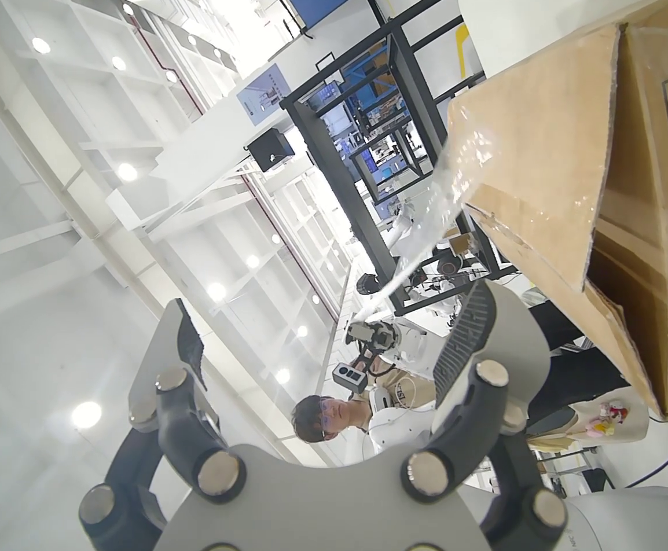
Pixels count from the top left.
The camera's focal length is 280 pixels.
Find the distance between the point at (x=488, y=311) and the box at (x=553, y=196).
about 0.121 m
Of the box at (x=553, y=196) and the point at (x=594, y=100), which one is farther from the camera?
the box at (x=553, y=196)
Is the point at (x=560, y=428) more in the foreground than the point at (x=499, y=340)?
no
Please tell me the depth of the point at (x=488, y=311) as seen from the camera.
about 0.090 m
